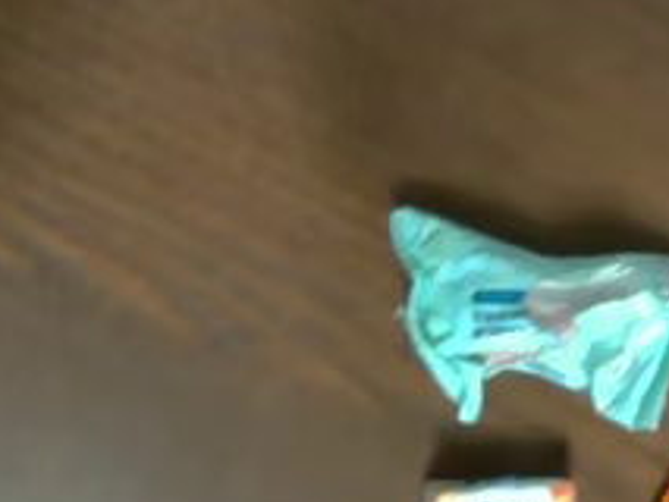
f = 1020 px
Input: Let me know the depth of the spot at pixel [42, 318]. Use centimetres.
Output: 37.4 cm.
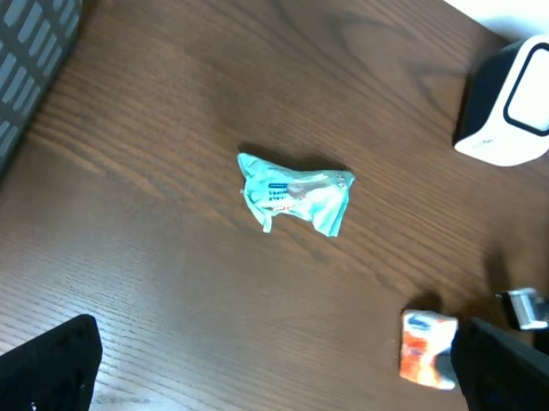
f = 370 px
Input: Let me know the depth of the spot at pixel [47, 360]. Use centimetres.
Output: 7.8 cm.
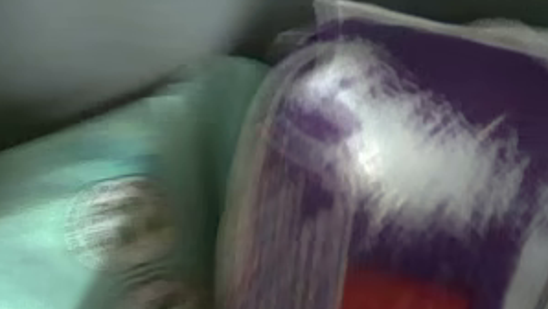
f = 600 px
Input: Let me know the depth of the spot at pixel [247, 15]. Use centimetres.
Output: 11.2 cm.
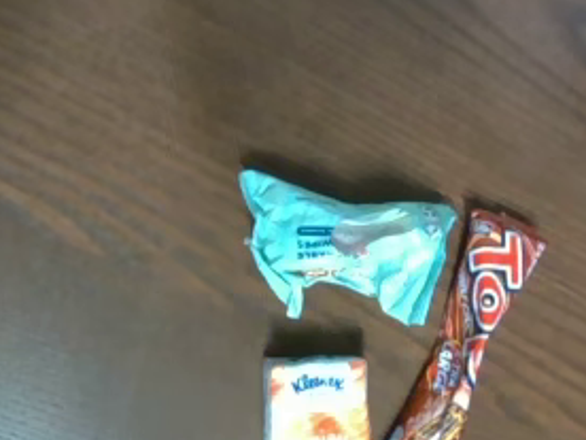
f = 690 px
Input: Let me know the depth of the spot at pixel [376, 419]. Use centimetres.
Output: 39.0 cm.
